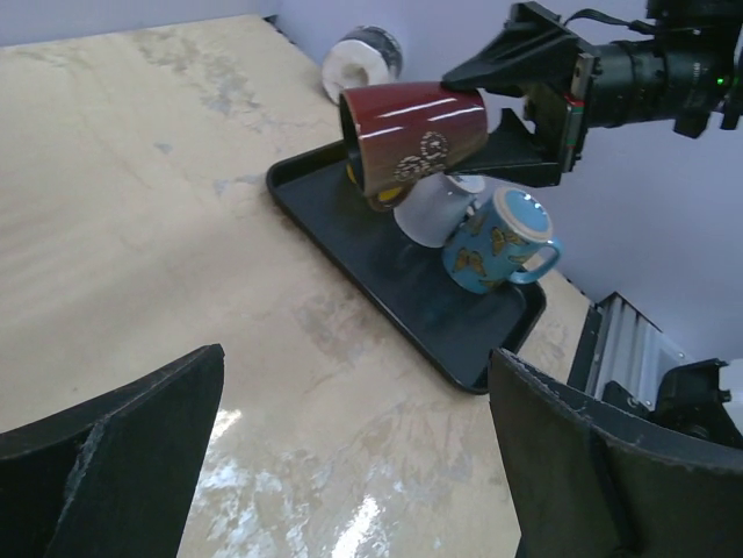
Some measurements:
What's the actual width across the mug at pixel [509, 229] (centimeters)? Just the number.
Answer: 13.2
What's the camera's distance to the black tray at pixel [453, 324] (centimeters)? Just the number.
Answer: 52.8
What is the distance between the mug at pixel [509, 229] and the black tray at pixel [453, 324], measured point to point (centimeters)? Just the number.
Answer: 12.5
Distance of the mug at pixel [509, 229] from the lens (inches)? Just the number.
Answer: 19.6
